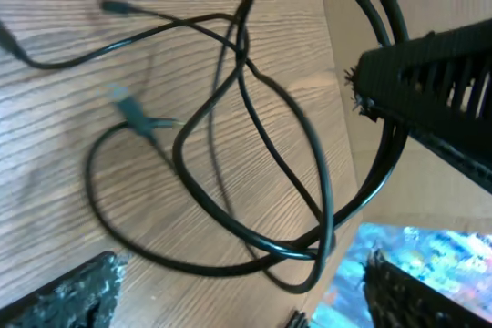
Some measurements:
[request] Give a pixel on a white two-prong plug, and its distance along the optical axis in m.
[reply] I don't see the white two-prong plug anywhere in the frame.
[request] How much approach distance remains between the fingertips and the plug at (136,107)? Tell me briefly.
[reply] 0.219 meters.
